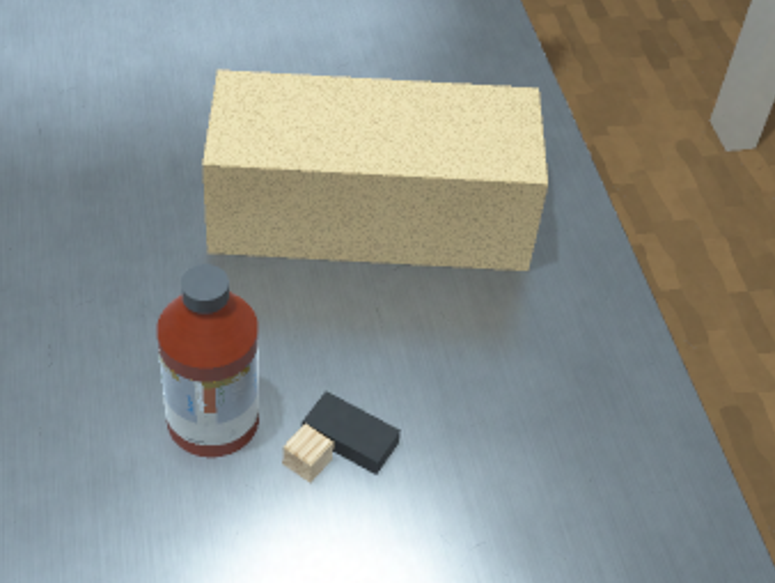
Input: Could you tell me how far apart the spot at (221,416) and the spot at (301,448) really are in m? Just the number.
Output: 0.06
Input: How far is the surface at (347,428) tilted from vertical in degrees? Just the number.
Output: 89
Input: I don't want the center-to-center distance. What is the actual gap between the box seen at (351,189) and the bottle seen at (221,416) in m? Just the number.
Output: 0.12
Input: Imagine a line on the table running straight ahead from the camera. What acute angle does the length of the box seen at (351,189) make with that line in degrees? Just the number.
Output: 86
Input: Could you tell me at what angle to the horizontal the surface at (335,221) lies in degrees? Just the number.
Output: 90
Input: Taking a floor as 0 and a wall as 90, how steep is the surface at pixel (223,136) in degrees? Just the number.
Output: 0
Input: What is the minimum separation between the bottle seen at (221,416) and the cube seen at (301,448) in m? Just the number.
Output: 0.03
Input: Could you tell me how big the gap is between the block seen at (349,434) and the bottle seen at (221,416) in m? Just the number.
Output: 0.03
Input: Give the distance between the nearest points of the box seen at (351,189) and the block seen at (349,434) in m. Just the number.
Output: 0.14
